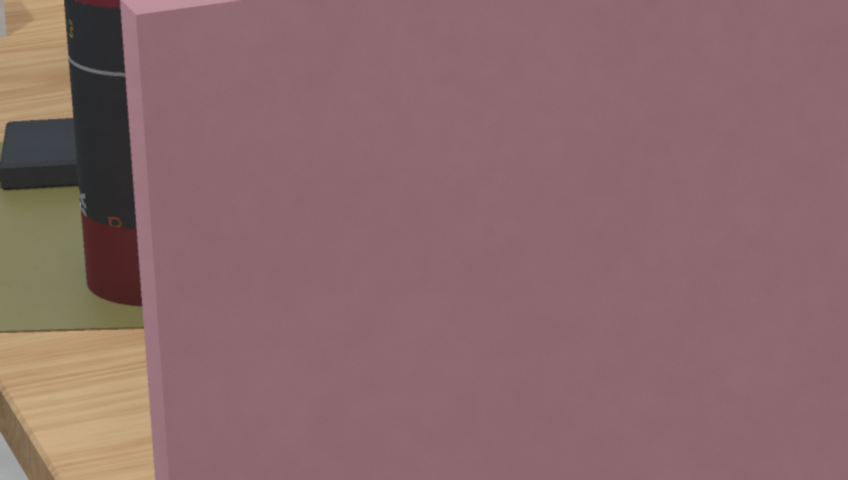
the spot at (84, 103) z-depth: 4.8 ft
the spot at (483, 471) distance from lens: 3.7 ft
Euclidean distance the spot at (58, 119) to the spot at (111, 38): 0.9 ft
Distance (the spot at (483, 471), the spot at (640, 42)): 0.5 ft
